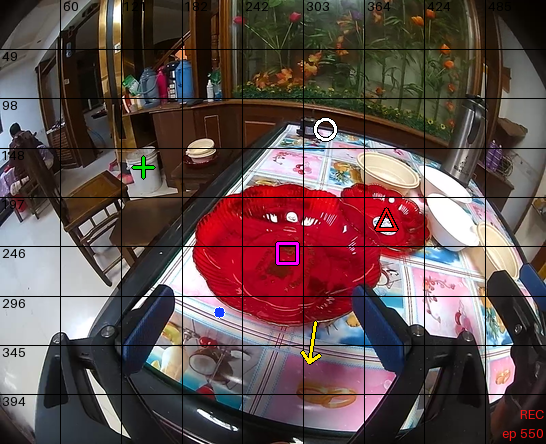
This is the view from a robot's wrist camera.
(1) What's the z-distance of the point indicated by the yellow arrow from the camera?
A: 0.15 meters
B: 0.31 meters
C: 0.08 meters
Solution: A
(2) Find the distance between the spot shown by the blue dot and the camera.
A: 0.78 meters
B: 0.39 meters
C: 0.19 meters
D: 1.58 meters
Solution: C
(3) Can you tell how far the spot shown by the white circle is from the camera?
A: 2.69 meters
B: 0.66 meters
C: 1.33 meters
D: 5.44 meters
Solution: B
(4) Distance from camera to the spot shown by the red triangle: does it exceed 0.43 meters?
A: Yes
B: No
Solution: B
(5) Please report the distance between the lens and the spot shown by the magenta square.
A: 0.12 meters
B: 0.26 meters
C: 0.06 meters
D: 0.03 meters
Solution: B
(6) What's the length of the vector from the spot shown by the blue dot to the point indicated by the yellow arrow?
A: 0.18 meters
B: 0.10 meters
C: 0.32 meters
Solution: B
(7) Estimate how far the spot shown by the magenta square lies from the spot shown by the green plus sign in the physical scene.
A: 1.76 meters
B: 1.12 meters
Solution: A
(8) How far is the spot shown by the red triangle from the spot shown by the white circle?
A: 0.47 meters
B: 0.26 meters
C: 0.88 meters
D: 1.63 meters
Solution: A
